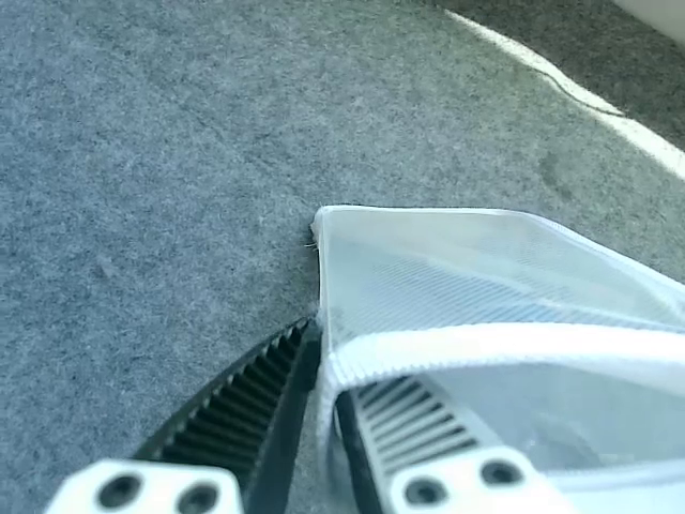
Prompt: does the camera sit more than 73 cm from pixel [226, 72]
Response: No.

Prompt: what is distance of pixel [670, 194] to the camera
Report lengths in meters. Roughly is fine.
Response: 0.33 m.

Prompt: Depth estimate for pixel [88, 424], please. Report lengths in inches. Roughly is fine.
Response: 10 in.

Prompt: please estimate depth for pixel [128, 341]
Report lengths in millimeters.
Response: 264 mm.

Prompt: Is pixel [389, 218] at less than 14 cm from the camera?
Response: No.

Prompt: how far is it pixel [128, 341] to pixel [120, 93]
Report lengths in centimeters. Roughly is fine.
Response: 17 cm.

